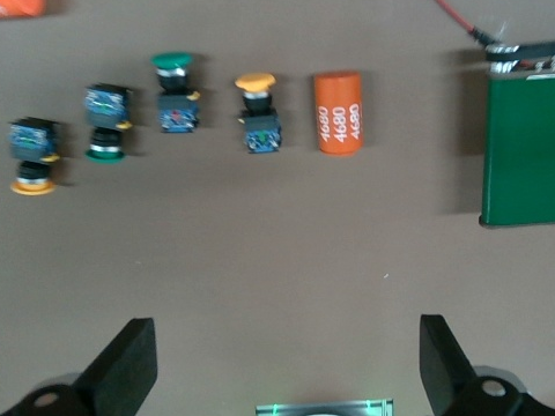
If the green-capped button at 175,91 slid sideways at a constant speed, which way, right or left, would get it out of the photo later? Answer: right
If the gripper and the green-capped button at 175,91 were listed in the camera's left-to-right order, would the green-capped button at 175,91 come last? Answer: no
